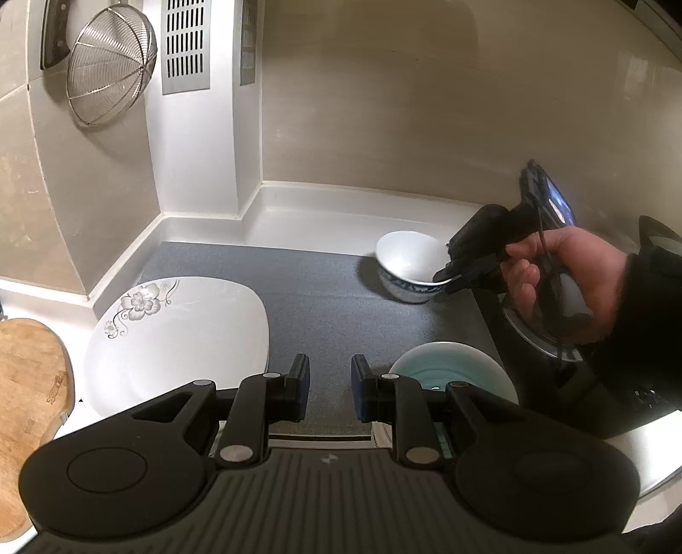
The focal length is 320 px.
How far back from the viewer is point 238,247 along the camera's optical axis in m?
0.494

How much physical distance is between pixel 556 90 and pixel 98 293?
33.89 inches

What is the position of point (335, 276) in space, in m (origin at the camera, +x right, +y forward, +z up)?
(0.005, 0.465, 0.024)

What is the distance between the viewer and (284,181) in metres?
0.602

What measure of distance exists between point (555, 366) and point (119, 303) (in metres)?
0.579

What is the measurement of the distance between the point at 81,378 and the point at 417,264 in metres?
0.451

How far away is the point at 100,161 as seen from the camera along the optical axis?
30.5 centimetres

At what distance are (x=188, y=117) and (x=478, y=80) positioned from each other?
1.639 ft

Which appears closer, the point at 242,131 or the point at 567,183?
the point at 242,131

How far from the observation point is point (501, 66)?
1.374 feet

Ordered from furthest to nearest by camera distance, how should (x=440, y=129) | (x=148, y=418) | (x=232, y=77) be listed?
(x=440, y=129) > (x=232, y=77) > (x=148, y=418)

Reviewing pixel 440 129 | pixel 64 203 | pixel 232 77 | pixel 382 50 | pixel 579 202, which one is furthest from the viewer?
pixel 579 202

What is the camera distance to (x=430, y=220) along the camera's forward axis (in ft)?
2.035

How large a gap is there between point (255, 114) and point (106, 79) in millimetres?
296

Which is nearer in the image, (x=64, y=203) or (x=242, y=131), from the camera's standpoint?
(x=64, y=203)

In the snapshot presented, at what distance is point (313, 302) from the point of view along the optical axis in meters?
0.425

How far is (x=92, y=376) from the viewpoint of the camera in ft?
0.828

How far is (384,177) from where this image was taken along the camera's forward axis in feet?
1.927

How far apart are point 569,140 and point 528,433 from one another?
723mm

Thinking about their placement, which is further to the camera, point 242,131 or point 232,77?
point 242,131

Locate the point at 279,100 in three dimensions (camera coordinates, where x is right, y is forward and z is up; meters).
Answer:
(-0.094, 0.495, 0.344)

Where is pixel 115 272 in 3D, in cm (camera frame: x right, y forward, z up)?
(-29.8, 36.8, 2.8)

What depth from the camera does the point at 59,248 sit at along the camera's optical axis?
27.4 centimetres
